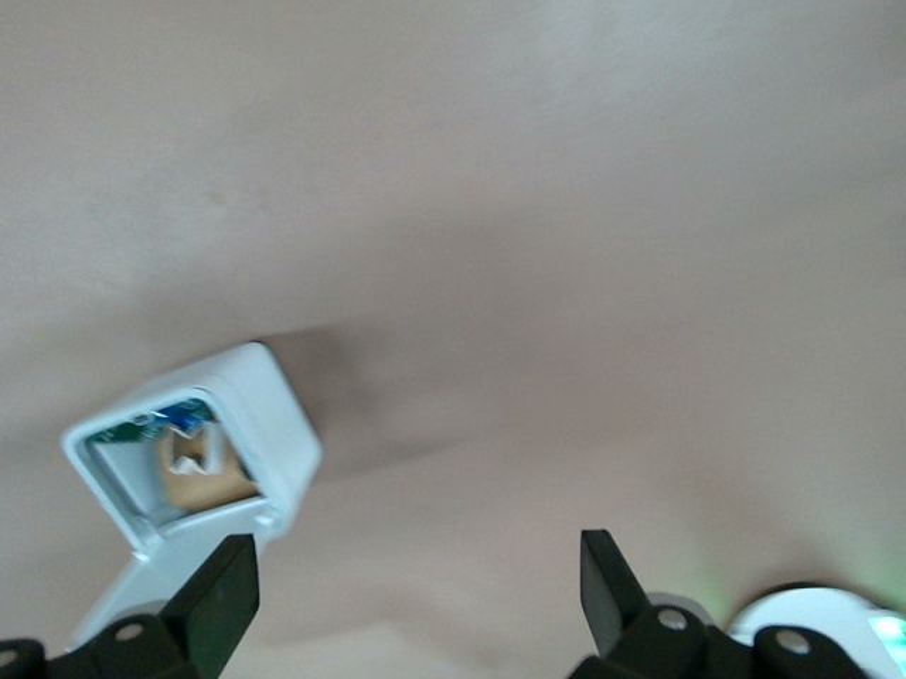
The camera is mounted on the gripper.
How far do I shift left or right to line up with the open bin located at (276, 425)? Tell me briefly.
Roughly 0.145 metres left for the open bin located at (276, 425).
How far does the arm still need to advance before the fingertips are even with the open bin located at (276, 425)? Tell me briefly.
Approx. 0.315 metres.
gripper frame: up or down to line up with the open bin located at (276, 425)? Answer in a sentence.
To aim directly at the open bin located at (276, 425), the end effector must shift, in its own frame, down.
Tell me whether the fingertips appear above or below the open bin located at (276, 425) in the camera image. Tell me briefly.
The fingertips appear below the open bin located at (276, 425) in the camera image.
